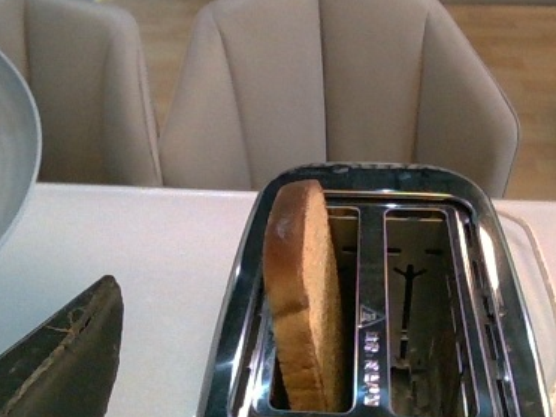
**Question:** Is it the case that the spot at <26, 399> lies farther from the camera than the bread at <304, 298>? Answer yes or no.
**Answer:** no

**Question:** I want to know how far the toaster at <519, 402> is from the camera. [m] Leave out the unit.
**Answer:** 0.254

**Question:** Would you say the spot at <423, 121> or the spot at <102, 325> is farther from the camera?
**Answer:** spot at <423, 121>

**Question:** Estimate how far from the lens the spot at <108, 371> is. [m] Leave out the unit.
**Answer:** 0.098

